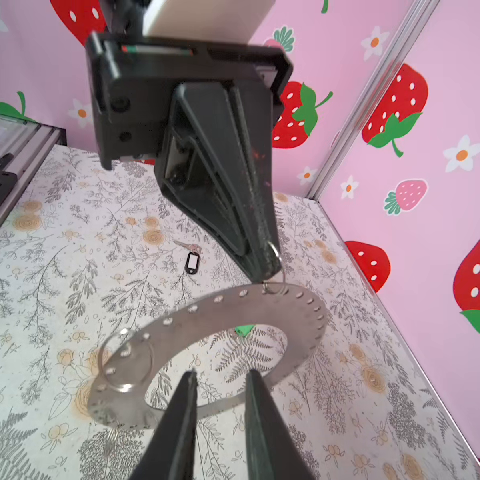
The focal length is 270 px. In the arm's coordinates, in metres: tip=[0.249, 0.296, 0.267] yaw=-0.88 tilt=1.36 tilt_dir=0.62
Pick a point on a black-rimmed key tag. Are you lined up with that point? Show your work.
Black-rimmed key tag: at (192, 262)
Going straight down, the gripper lands: below the image
Error right in the image ≈ 0.039 m
Error up in the image ≈ 0.305 m
Image right, in the arm's axes = (cos(yaw), sin(yaw)) = (cos(-0.88), sin(-0.88)) = (0.637, -0.771)
Image up, in the arm's axes = (-sin(yaw), cos(yaw)) = (0.771, 0.637)
Move = error right × image right + error up × image up = 0.039 × (0.637, -0.771) + 0.305 × (0.771, 0.637) = (0.260, 0.164) m
Target = tip + move = (0.249, 0.296) + (0.260, 0.164) = (0.509, 0.460) m
Distance to move = √(0.260² + 0.164²) = 0.307 m
Lined up (within 0.02 m)? 0.307 ≥ 0.02, so no
